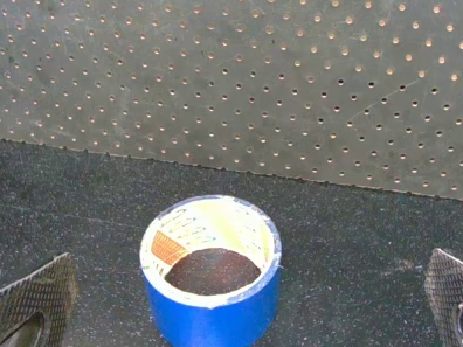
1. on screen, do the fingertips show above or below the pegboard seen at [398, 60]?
Below.
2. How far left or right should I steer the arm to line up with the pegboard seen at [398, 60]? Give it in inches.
4.0 inches to the right.
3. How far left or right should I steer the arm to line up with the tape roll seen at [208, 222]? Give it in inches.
1.6 inches to the left.
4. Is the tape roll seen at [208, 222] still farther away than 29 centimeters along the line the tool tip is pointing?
No.
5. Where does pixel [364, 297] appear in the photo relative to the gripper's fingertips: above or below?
Below.
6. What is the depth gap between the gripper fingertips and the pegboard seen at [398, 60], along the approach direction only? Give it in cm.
23.2 centimeters.
